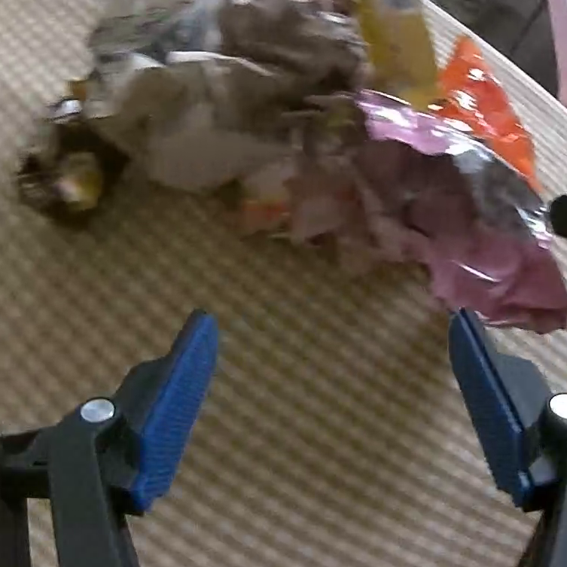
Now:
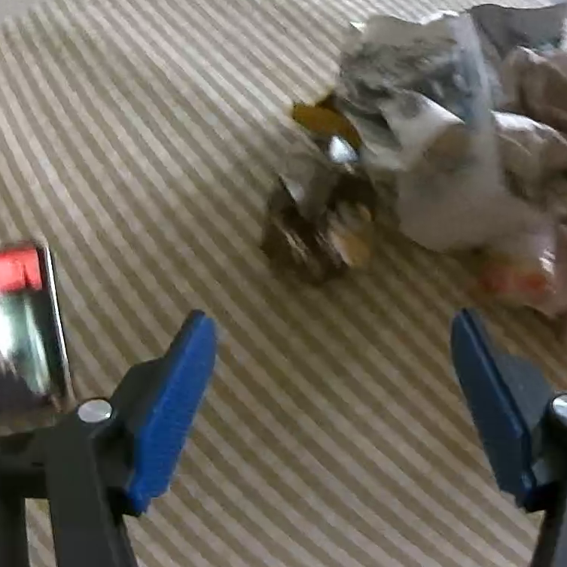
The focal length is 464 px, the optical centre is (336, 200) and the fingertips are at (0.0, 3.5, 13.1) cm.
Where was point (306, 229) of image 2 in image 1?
[45, 177]
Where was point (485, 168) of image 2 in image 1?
[199, 107]
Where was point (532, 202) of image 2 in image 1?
[263, 135]
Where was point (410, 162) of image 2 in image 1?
[116, 109]
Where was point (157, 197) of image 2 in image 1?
out of view
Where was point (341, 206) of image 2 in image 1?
[69, 155]
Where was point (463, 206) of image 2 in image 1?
[194, 146]
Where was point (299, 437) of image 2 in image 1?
[77, 366]
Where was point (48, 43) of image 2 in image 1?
out of view
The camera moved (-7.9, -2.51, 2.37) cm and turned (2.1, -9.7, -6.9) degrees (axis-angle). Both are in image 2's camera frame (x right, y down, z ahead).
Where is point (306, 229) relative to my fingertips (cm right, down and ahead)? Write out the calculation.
In image 1: (45, 177)
Lens distortion: too large to triangulate
Depth ≈ 15.9 cm
Right of the camera = (x - centre x) · depth / focal length = (306 - 336) · 15.9 / 464 = -1.0 cm
Down from the camera = (y - centre y) · depth / focal length = (229 - 200) · 15.9 / 464 = 1.0 cm
Offset = (right, down, depth) - fingertips = (-1.0, 1.0, 15.9) - (0.0, 3.5, 13.1) = (-1.0, -2.5, 2.8) cm
If I closed now, would that point be between the fingertips? no
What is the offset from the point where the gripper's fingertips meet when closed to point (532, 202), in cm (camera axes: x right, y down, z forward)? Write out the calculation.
In image 1: (263, 135)
Lens distortion: too large to triangulate
Depth ≈ 17.6 cm
Right of the camera ≈ 7.9 cm
Down from the camera ≈ 0.1 cm
Offset = (right, down, depth) - fingertips = (7.9, 0.1, 17.6) - (0.0, 3.5, 13.1) = (7.9, -3.4, 4.5) cm
If I closed now, would that point be between the fingertips? no
